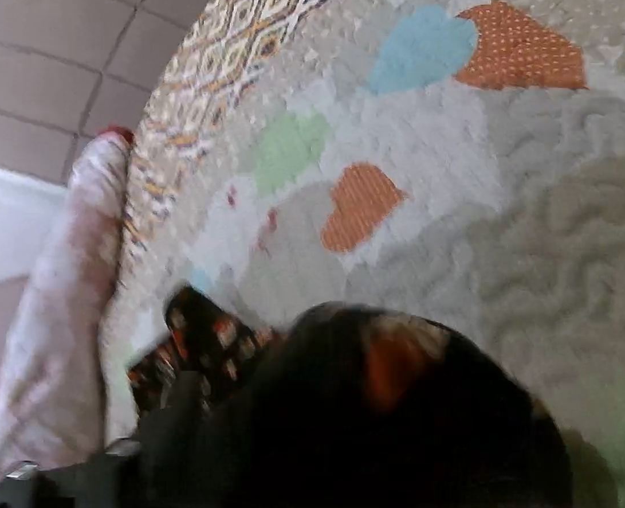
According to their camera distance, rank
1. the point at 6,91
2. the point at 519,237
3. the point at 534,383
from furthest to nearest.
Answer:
the point at 6,91 > the point at 519,237 > the point at 534,383

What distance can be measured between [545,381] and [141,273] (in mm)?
557

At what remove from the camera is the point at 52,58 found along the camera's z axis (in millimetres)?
1265

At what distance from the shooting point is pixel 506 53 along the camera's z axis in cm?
15.2

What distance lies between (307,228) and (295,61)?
0.20 m

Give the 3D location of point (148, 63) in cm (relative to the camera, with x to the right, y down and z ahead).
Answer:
(-82.6, -104.6, 153.4)

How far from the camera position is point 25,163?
1.62 meters

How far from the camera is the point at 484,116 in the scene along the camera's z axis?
15.8 centimetres

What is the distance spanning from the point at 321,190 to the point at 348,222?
3.9cm

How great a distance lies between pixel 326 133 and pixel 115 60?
183.2 cm

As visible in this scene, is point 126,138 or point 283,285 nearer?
point 283,285

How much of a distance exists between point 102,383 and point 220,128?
21.46 inches

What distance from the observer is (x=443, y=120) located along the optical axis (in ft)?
0.59

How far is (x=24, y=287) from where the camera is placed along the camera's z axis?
1.31m

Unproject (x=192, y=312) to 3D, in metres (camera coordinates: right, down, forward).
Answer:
(-0.088, 0.042, 0.245)

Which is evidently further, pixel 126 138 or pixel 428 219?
pixel 126 138

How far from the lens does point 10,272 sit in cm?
130.3

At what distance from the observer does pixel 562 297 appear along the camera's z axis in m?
0.11

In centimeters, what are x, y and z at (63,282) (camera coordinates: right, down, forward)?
(-51.6, 4.9, 59.9)

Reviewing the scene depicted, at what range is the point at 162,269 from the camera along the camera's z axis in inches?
17.57

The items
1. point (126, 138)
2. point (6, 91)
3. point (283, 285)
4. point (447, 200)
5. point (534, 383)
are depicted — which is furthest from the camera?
point (6, 91)

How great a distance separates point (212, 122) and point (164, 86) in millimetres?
603
